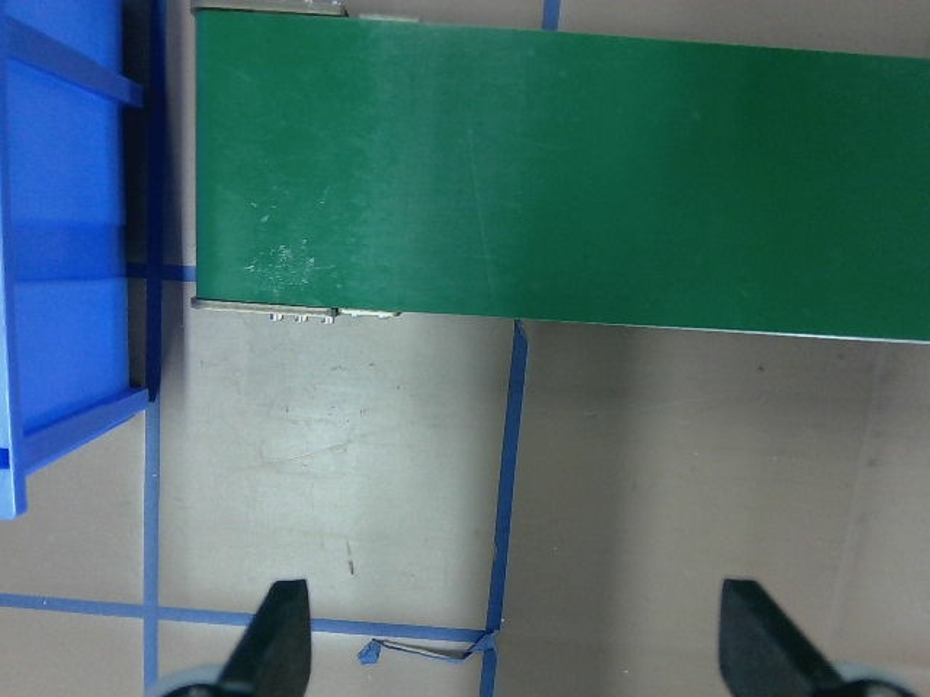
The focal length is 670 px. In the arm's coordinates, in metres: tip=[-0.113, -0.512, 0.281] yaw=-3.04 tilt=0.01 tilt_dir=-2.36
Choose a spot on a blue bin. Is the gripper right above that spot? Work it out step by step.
Blue bin: at (66, 392)
Where the gripper would land: (486, 391)
Error right in the image ~ -0.231 m
Error up in the image ~ 0.018 m
Image right, in the arm's axes = (cos(yaw), sin(yaw)) = (cos(-3.04), sin(-3.04)) = (-0.995, -0.101)
Image up, in the arm's axes = (-sin(yaw), cos(yaw)) = (0.101, -0.995)
Move = error right * image right + error up * image up = -0.231 * (-0.995, -0.101) + 0.018 * (0.101, -0.995) = (0.232, 0.005) m
Goal = tip + move = (-0.113, -0.512) + (0.232, 0.005) = (0.119, -0.507) m
Distance to move = sqrt(0.232**2 + 0.005**2) = 0.232 m
Lined up (within 0.02 m)? 0.232 >= 0.02, so no
